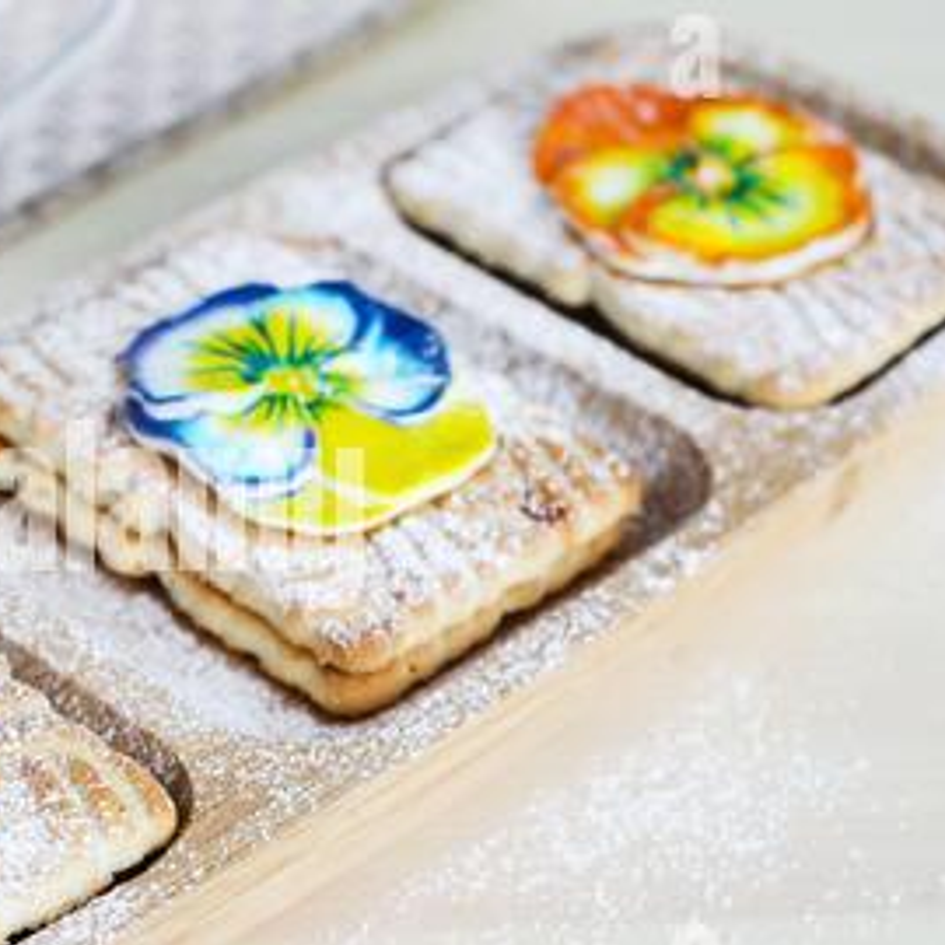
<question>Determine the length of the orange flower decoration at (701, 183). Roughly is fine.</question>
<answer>About 4 cm, I think.</answer>
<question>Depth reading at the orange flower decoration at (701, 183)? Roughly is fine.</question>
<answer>53 cm, roughly.</answer>
